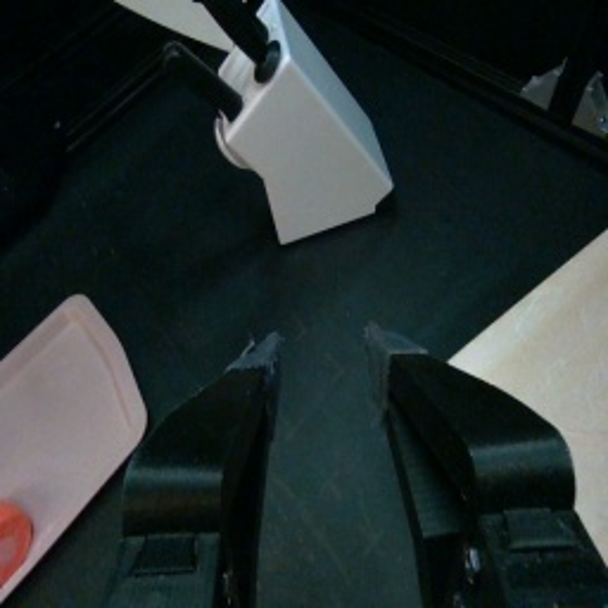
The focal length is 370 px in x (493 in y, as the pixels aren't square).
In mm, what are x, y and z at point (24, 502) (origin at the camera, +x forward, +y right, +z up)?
(288, -219, -117)

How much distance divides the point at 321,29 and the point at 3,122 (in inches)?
17.34

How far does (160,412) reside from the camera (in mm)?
299

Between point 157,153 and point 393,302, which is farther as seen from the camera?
point 157,153

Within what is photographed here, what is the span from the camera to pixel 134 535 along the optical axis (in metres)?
0.070

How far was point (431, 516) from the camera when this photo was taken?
0.103 metres

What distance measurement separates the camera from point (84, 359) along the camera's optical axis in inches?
13.22

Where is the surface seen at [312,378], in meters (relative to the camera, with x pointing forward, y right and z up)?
(0.288, 0.005, -0.044)

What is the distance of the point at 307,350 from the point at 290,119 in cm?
13.1

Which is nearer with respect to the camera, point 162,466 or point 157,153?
point 162,466

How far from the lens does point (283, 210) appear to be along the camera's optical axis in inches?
12.35

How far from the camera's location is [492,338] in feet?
0.598

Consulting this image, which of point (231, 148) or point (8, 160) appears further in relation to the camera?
point (8, 160)

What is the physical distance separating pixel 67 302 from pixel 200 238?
13.5cm

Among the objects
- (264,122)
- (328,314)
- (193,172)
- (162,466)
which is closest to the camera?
(162,466)

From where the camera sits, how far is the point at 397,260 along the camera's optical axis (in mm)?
321

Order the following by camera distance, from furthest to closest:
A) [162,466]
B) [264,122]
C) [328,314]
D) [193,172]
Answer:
[193,172], [328,314], [264,122], [162,466]

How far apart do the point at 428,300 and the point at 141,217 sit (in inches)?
12.00

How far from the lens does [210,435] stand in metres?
0.081

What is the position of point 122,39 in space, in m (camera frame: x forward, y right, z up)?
(0.571, -0.284, 0.305)

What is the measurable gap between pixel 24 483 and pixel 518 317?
362mm

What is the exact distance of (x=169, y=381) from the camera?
310 mm

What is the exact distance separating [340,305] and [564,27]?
25.5cm
